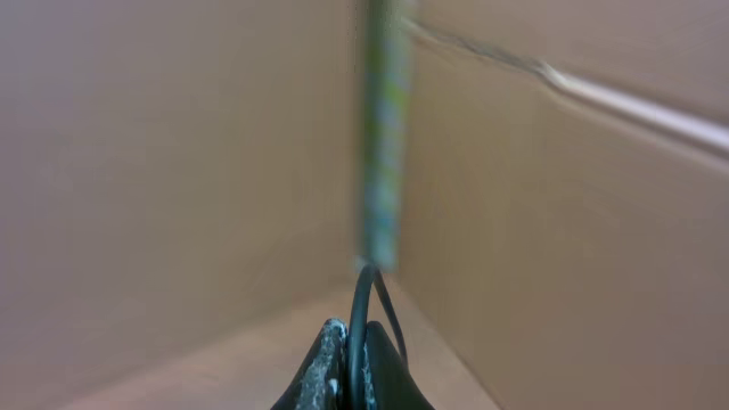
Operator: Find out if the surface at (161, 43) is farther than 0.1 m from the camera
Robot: yes
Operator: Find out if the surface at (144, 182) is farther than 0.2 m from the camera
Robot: yes
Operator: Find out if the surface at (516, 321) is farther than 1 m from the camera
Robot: no
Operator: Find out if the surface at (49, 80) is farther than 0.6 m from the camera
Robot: no
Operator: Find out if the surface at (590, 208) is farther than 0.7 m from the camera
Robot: no
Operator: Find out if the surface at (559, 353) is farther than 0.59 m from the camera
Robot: no
